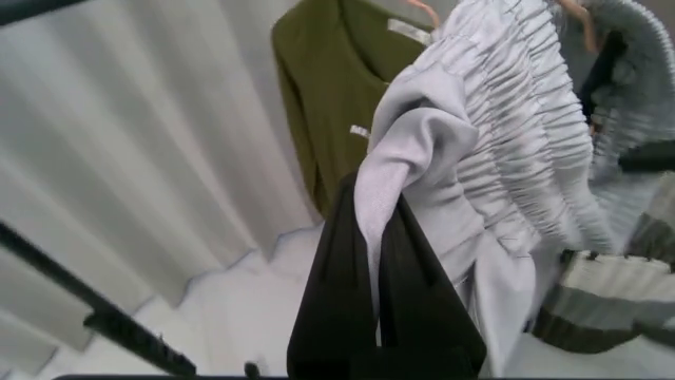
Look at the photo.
<question>Estimate the real-world distance between the point at <173, 145> and the point at <17, 93>. Measure in cm.</question>
<answer>38.6 centimeters</answer>
<question>what depth is the point at <173, 145> at
Measure in cm.</question>
<answer>109.0 centimeters</answer>
<question>the depth at the point at <77, 335>, in cm?</question>
<answer>131.8 centimeters</answer>
<question>Which has the lower depth value, the point at <17, 93> or the point at <32, 289>?</question>
<answer>the point at <17, 93></answer>
<question>Check if the point at <214, 86> is closer to camera than the point at <137, 293>.</question>
<answer>yep</answer>
